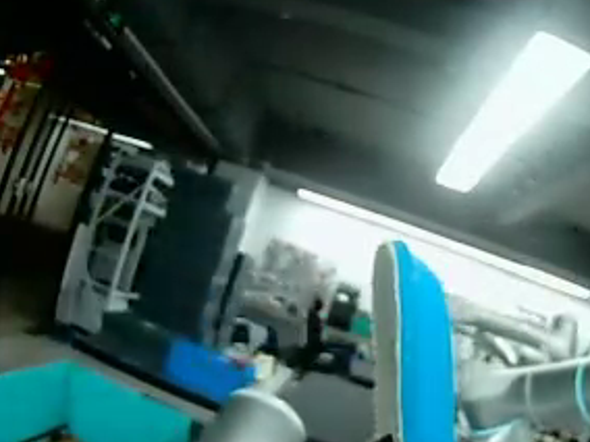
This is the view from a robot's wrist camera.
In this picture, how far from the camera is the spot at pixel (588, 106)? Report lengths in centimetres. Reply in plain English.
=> In camera coordinates, the spot at pixel (588, 106) has a depth of 232.3 cm.
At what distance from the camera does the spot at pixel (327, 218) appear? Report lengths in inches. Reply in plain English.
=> The distance from the camera to the spot at pixel (327, 218) is 192.2 in.
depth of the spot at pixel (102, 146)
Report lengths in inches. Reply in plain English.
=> The estimated depth of the spot at pixel (102, 146) from the camera is 163.3 in.
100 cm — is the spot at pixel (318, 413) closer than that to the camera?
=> no
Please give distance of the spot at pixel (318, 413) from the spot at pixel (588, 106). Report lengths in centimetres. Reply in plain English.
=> The real-world distance between the spot at pixel (318, 413) and the spot at pixel (588, 106) is approximately 246.4 cm.
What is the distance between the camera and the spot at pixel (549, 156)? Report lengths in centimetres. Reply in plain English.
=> The estimated depth of the spot at pixel (549, 156) from the camera is 301.9 cm.
